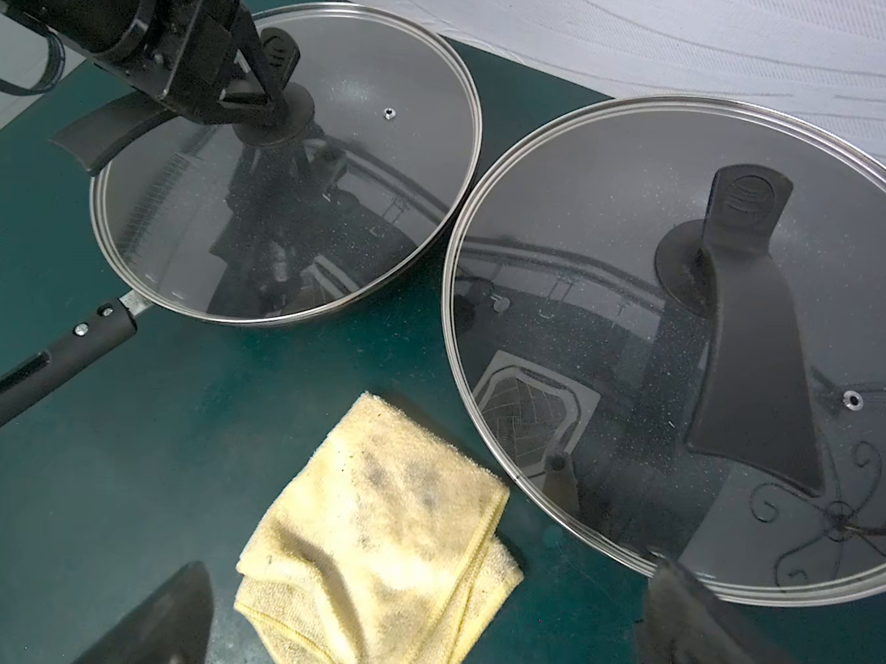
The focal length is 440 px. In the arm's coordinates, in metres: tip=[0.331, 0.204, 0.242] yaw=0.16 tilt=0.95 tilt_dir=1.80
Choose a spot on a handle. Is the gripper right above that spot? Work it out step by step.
Handle: at (753, 425)
Where the gripper would land: (449, 589)
Error right in the image ≈ 0.113 m
Error up in the image ≈ 0.049 m
Image right, in the arm's axes = (cos(yaw), sin(yaw)) = (cos(0.16), sin(0.16)) = (0.987, 0.159)
Image up, in the arm's axes = (-sin(yaw), cos(yaw)) = (-0.159, 0.987)
Move = error right × image right + error up × image up = 0.113 × (0.987, 0.159) + 0.049 × (-0.159, 0.987) = (0.104, 0.066) m
Goal = tip + move = (0.331, 0.204) + (0.104, 0.066) = (0.435, 0.270) m
Length of the move = √(0.104² + 0.066²) = 0.123 m
Lined up (within 0.02 m)? 0.123 ≥ 0.02, so no
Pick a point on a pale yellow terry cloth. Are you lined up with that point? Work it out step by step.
Pale yellow terry cloth: at (380, 573)
Where the gripper would land: (449, 589)
Error right in the image ≈ -0.046 m
Error up in the image ≈ 0.008 m
Image right, in the arm's axes = (cos(yaw), sin(yaw)) = (cos(0.16), sin(0.16)) = (0.987, 0.159)
Image up, in the arm's axes = (-sin(yaw), cos(yaw)) = (-0.159, 0.987)
Move = error right × image right + error up × image up = -0.046 × (0.987, 0.159) + 0.008 × (-0.159, 0.987) = (-0.047, 0.001) m
Goal = tip + move = (0.331, 0.204) + (-0.047, 0.001) = (0.284, 0.205) m
Length of the move = √((-0.047)² + 0.001²) = 0.047 m
Lined up (within 0.02 m)? 0.047 ≥ 0.02, so no
